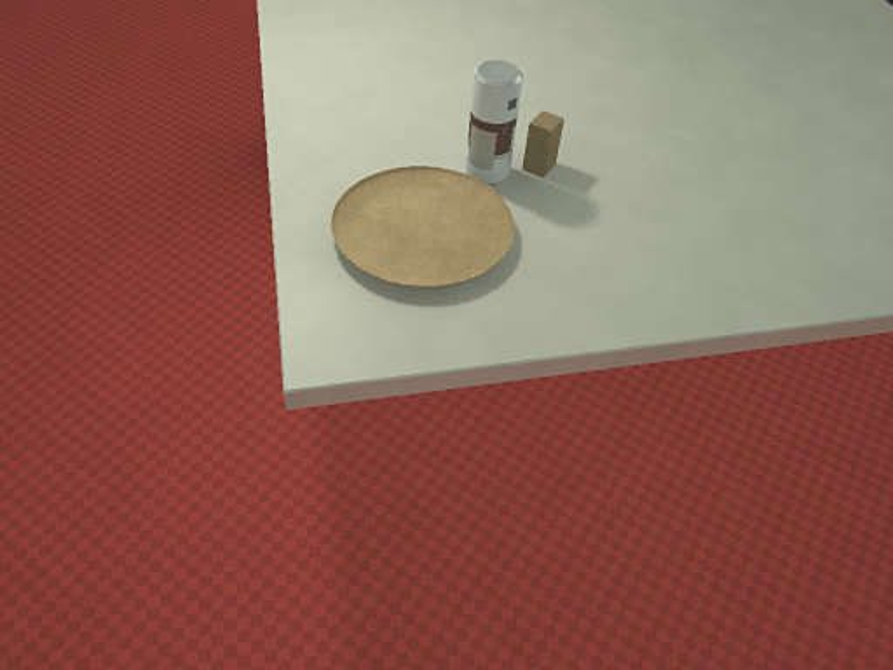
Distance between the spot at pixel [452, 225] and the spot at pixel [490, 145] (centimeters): 10.3
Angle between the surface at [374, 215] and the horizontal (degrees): 0
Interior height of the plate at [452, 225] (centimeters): 1.3
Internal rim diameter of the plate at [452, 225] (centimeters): 19.7
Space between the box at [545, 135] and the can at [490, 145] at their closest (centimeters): 1.8
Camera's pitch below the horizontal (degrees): 49
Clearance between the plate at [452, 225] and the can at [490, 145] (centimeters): 1.0
